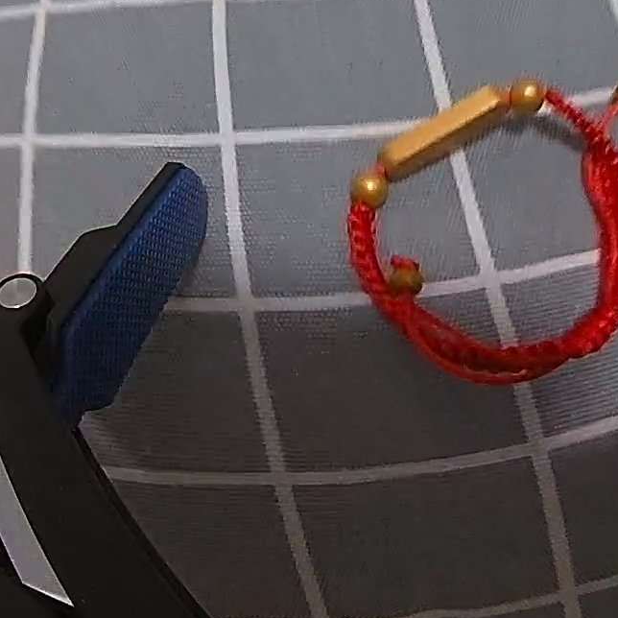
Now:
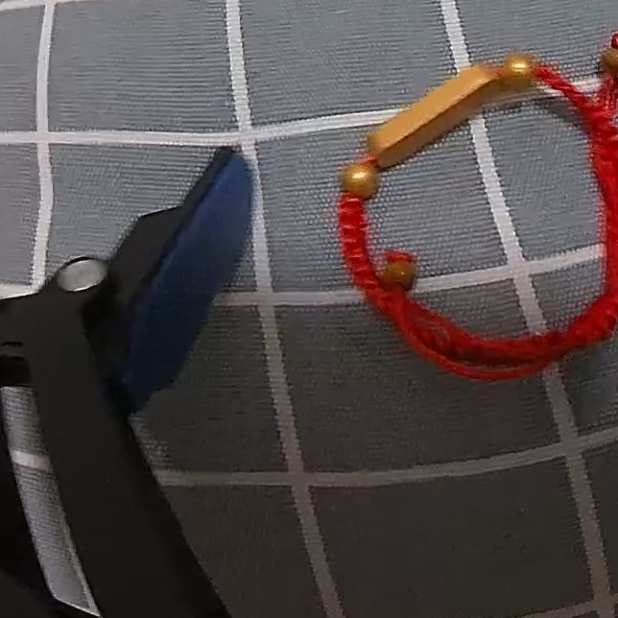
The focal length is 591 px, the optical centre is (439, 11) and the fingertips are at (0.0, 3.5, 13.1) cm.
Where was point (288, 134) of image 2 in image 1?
[271, 145]
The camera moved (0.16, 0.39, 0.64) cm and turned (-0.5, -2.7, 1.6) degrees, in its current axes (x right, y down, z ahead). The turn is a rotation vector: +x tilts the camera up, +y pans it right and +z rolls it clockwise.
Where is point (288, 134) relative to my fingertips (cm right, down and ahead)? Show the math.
Same point in image 1: (271, 145)
Lens distortion: too large to triangulate
Estimated depth ~ 11.4 cm
Right of the camera ~ -3.0 cm
Down from the camera ~ 2.5 cm
Offset = (right, down, depth) - fingertips = (-3.0, 2.5, 11.4) - (0.0, 3.5, 13.1) = (-3.0, -1.0, -1.7) cm
Between the fingers? maybe
